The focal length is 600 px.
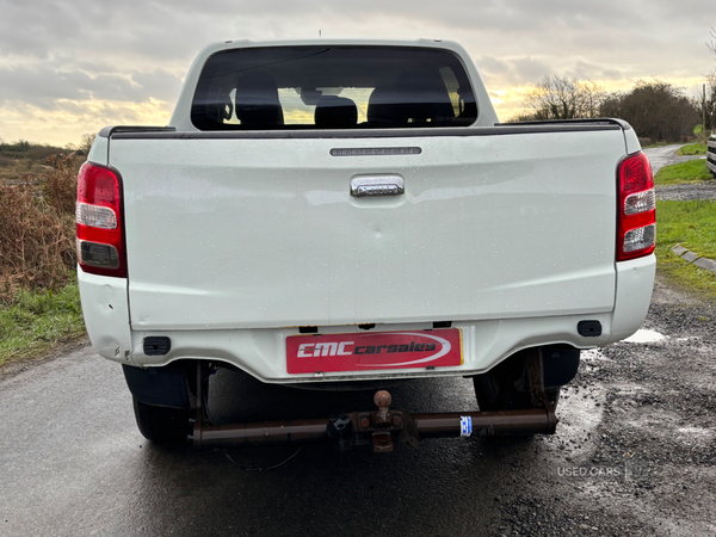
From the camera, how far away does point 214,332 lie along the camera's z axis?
2393 mm

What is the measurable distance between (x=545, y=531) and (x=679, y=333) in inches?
140

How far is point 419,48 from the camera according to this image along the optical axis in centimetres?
411

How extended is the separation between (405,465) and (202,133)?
1.97 meters

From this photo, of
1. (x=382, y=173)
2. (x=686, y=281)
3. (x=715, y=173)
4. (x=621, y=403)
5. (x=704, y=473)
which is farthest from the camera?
(x=715, y=173)

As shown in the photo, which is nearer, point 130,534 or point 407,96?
point 130,534

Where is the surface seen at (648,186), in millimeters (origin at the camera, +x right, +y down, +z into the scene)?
(1201, -338, 2480)

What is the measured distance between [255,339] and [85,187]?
89 cm

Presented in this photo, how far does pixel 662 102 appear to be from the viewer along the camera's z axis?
67.2 meters

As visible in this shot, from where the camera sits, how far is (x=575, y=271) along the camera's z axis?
242 centimetres

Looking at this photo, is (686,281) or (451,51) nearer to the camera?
(451,51)

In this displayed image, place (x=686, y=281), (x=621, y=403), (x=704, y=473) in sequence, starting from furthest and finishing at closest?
(x=686, y=281), (x=621, y=403), (x=704, y=473)

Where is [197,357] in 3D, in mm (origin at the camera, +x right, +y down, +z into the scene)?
(-654, 362, 2445)

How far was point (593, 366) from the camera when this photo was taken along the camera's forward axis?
4570mm

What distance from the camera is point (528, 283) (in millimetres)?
2404

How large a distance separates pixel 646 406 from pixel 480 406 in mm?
1067

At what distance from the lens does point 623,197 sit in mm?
2426

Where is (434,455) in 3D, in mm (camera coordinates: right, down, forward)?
(418, 1015, 3262)

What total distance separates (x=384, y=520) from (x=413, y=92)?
258 cm

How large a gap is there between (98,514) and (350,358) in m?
1.41

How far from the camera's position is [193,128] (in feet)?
12.9

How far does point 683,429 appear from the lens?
3404mm

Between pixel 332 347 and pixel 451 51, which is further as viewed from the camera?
pixel 451 51
